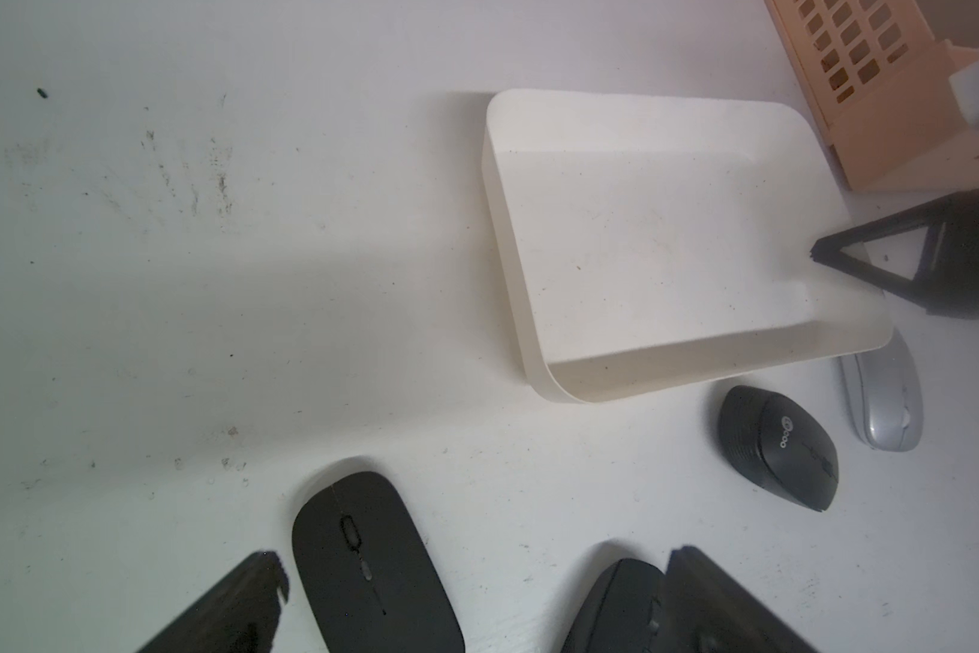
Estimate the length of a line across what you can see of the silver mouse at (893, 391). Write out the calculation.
Real size ≈ 5.8 cm
Edge pixels: (847, 403), (919, 385)
Apparent size = sqrt((919 - 847)^2 + (403 - 385)^2) = 74 px
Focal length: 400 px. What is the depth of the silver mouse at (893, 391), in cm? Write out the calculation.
Distance = focal length * real size / apparent size = 400 * 5.8 / 74 = 31.4 cm
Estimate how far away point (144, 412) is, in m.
0.208
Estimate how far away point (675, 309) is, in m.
0.304
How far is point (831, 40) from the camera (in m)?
0.403
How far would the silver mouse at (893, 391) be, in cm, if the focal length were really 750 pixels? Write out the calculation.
Distance = focal length * real size / apparent size = 750 * 5.8 / 74 = 58.8 cm
